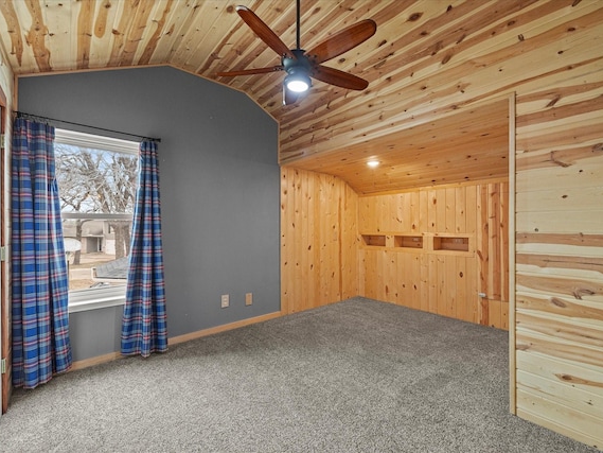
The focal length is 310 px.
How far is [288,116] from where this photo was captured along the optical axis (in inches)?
145

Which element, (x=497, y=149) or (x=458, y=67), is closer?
(x=458, y=67)

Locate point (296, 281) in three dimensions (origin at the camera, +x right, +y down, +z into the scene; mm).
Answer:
(-67, 730, 4136)

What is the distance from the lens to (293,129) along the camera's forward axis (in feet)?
12.3

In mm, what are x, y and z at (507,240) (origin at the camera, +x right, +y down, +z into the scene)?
(2237, 150, 3332)

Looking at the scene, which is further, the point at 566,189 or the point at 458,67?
the point at 458,67

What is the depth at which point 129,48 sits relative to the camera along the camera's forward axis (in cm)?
252

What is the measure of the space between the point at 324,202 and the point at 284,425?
3.12 m

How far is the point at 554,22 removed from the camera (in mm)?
1663

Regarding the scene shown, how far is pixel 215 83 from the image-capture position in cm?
342

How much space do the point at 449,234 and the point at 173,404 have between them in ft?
11.0

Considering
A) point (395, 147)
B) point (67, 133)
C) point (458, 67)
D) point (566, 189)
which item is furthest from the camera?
point (395, 147)

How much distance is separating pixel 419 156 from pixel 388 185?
1065 mm

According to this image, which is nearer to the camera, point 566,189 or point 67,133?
point 566,189

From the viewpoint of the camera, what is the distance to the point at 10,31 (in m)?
1.78

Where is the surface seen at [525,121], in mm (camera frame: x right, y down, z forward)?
(1329, -623, 1817)

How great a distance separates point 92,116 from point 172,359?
2167mm

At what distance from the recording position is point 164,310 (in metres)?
2.88

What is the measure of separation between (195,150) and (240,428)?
2.53 metres

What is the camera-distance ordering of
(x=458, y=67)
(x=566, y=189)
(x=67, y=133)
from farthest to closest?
(x=67, y=133)
(x=458, y=67)
(x=566, y=189)

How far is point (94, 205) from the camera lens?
2.78 m

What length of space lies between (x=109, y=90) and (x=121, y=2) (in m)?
1.07

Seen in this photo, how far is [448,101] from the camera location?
2195 millimetres
